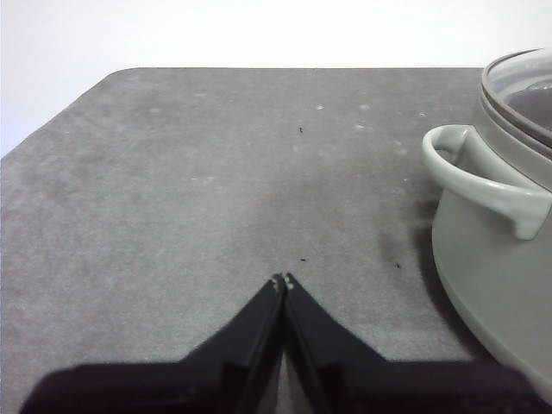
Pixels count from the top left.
Estimate the distance from the camera to the spot at (108, 340). Approximately 9.8 inches
Give me the range from the camera to the spot at (261, 157). Approximately 17.7 inches
Range to the spot at (213, 157)? Approximately 17.7 inches
Which has the larger depth value, the spot at (326, 168) or the spot at (166, 348)? The spot at (326, 168)
Give the 3D distance separating the spot at (471, 185) and the spot at (158, 135). Approximately 16.2 inches
